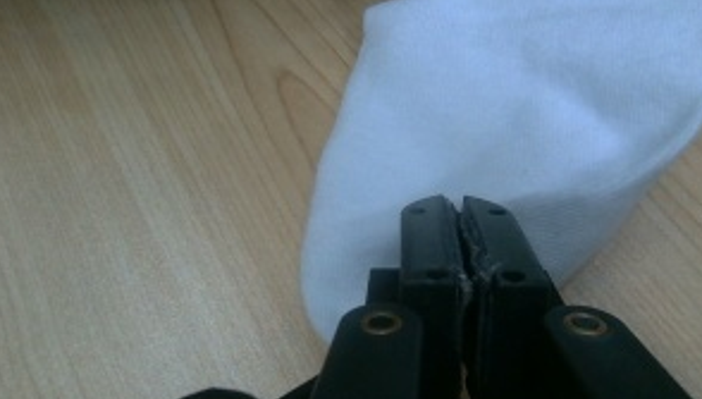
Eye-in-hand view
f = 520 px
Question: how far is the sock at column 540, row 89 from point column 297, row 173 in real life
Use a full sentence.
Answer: The direct distance between point column 297, row 173 and the sock at column 540, row 89 works out to 5.9 centimetres.

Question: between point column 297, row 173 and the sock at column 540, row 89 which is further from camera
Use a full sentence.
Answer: Of point column 297, row 173 and the sock at column 540, row 89, the camera is farther from point column 297, row 173.

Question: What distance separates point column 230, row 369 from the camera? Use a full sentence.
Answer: From the viewpoint of this photo, point column 230, row 369 is 10.9 centimetres away.

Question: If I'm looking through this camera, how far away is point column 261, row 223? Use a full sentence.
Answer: The camera is separated from point column 261, row 223 by 12.3 centimetres.

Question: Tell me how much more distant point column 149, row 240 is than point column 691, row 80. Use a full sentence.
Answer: The additional distance from the camera to point column 149, row 240, beyond point column 691, row 80, is 2.4 centimetres.

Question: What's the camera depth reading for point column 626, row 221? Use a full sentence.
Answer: The range from the camera to point column 626, row 221 is 11.2 centimetres.

